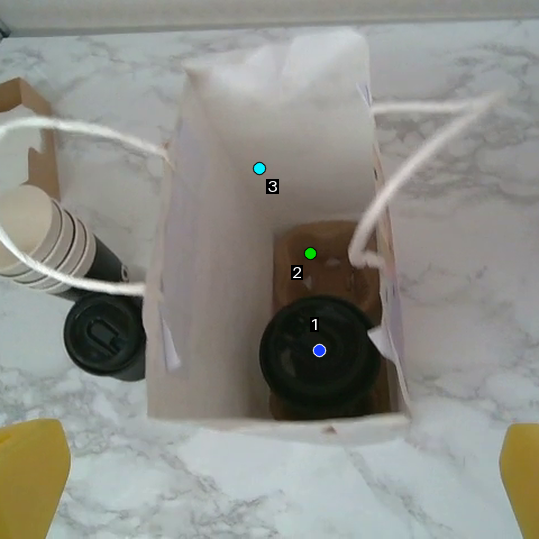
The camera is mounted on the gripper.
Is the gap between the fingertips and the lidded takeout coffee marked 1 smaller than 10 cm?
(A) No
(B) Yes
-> A
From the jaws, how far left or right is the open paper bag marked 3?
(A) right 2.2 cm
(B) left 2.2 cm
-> B
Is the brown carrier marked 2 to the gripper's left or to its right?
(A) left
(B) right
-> B
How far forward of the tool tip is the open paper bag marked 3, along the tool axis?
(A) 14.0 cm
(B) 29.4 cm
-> B
